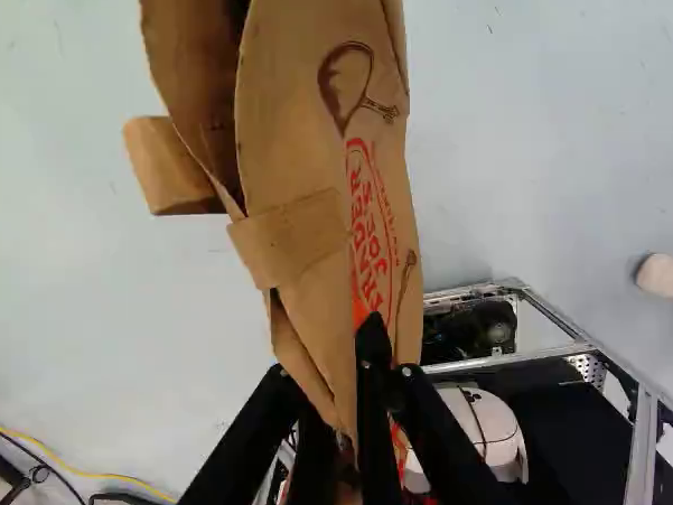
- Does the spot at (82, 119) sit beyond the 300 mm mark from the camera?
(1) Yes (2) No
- 1
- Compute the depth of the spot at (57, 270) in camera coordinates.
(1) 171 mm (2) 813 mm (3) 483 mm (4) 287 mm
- 2
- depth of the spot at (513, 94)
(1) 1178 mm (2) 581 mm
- 2
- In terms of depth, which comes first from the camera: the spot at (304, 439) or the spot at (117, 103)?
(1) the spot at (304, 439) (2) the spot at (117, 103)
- 1
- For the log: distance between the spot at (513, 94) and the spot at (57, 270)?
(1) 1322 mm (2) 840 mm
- 1
